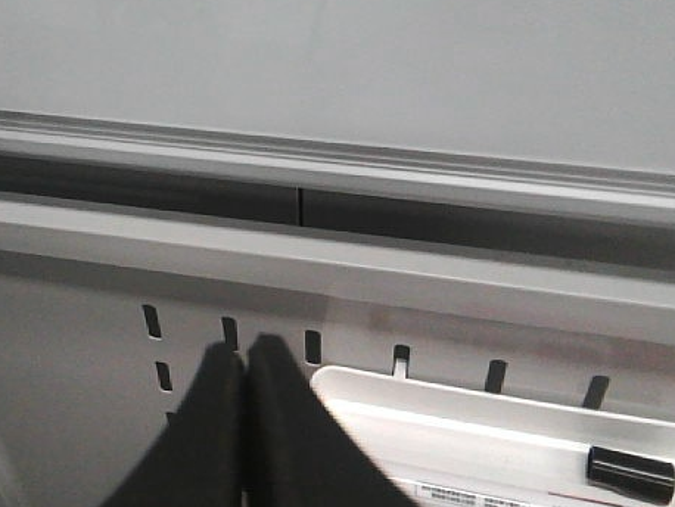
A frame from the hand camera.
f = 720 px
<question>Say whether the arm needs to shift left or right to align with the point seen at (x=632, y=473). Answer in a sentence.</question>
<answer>To line up with the point seen at (x=632, y=473), the gripper must shift right.</answer>
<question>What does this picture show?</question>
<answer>A dark, blurry gripper points toward a pale panel with a row of dark slots, with a white tray-like container and a ribbed black cylinder at the lower right and grey ledges above.</answer>
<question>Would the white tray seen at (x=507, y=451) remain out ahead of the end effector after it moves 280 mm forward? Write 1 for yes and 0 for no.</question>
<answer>0</answer>
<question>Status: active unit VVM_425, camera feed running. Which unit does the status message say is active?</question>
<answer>VVM_425</answer>
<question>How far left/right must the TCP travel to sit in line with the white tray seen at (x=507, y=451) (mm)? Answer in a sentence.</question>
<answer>To line the gripper up with the white tray seen at (x=507, y=451), it needs to move 116 mm right.</answer>
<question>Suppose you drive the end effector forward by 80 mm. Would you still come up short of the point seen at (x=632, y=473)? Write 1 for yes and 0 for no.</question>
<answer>1</answer>
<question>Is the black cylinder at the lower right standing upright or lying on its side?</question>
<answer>lying on its side</answer>
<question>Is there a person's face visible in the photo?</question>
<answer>No, there is no face in view.</answer>
